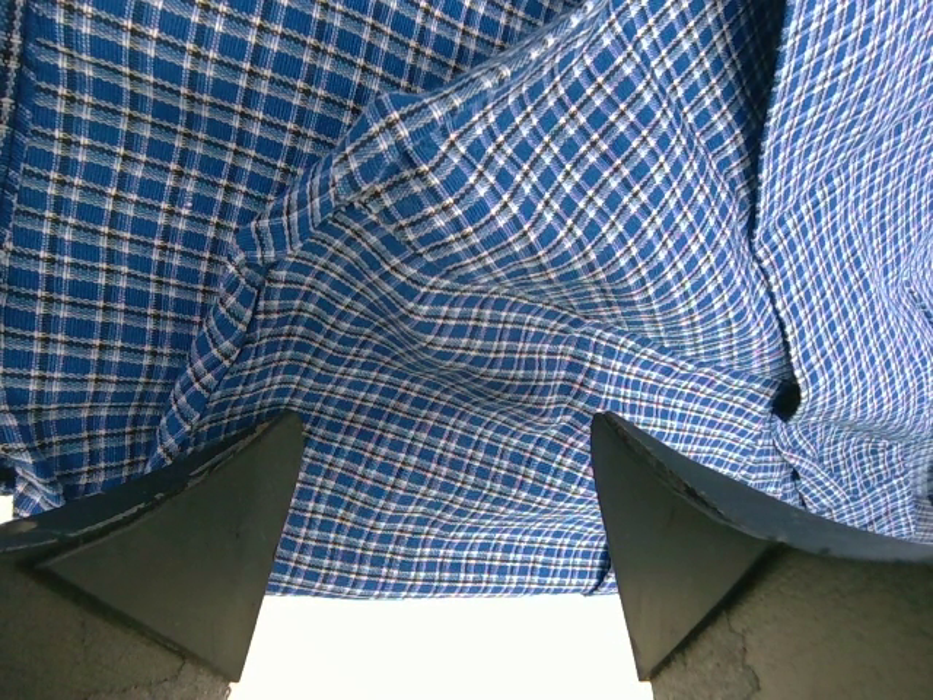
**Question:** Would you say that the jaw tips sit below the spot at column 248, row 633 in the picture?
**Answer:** no

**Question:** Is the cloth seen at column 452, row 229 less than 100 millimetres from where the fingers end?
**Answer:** yes

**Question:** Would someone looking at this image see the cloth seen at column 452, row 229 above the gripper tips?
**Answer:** yes

